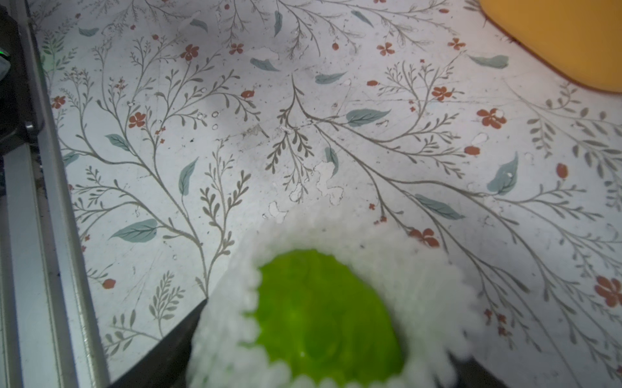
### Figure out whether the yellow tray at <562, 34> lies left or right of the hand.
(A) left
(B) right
B

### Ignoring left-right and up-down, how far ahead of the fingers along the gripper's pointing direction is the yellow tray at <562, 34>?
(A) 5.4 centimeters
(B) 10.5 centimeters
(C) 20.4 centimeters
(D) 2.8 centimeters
B

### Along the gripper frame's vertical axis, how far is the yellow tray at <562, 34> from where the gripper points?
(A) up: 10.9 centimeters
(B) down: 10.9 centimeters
A

